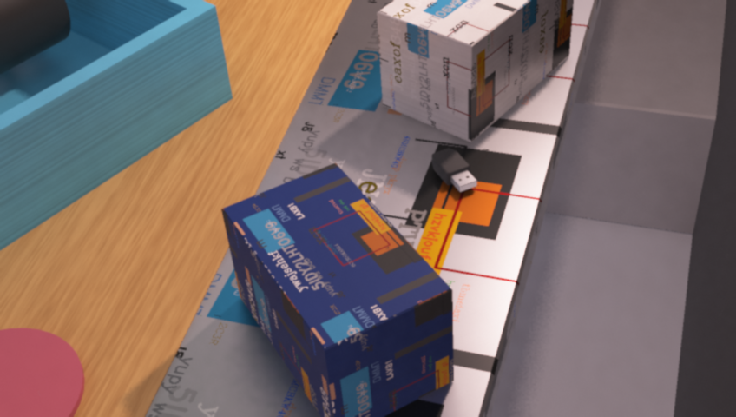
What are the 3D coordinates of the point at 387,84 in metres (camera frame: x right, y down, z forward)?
(0.013, -0.084, 0.685)

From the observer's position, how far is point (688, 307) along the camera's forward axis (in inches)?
59.46

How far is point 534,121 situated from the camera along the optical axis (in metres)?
0.677

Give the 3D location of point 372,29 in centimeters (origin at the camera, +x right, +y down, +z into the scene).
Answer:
(0.4, -13.9, 77.9)

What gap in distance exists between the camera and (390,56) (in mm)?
668

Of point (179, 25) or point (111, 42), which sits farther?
point (111, 42)

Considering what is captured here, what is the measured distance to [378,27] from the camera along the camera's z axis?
659mm

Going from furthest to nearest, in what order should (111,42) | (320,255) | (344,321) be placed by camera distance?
(111,42) > (320,255) > (344,321)

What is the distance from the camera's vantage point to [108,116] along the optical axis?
0.636 meters

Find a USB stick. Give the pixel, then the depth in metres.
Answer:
(453, 169), 0.627 metres

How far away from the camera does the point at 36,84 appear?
743mm

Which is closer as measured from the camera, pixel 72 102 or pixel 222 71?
pixel 72 102

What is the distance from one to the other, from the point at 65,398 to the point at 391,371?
0.171m

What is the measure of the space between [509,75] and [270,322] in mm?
253

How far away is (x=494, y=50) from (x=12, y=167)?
304 millimetres

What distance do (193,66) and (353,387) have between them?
0.293m

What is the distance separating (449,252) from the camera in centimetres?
58.7

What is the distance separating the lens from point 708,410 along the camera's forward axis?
928 millimetres
